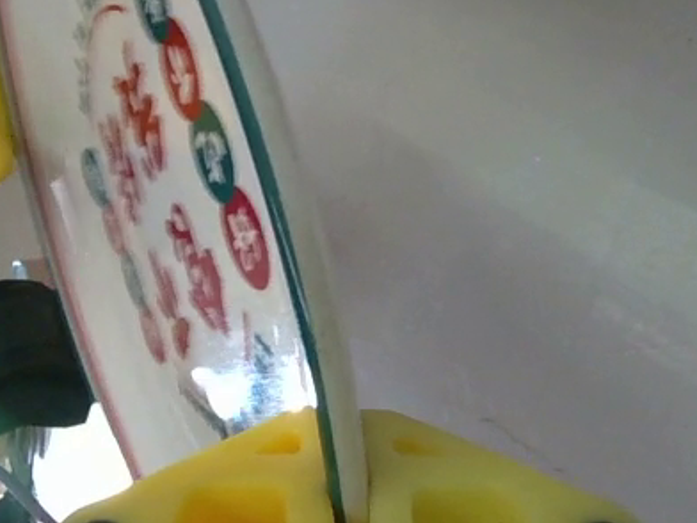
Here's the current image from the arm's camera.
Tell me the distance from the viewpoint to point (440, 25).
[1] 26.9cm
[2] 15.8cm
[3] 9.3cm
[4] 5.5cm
1
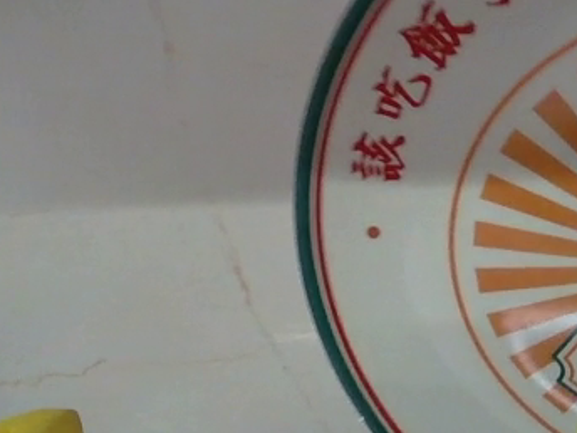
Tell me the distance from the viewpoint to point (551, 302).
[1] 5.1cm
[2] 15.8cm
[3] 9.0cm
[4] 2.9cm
2
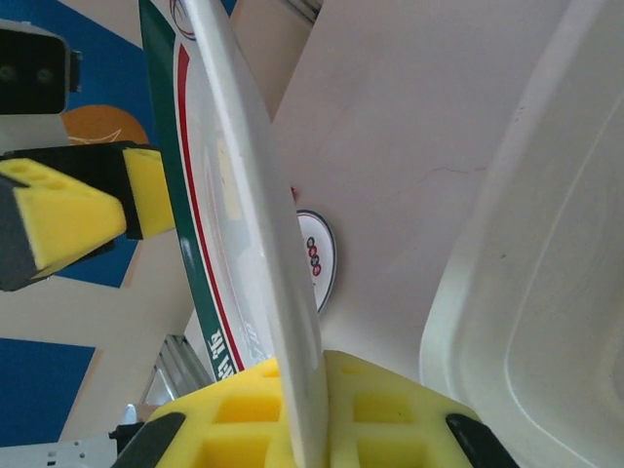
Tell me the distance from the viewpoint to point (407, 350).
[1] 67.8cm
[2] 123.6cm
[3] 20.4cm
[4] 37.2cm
4
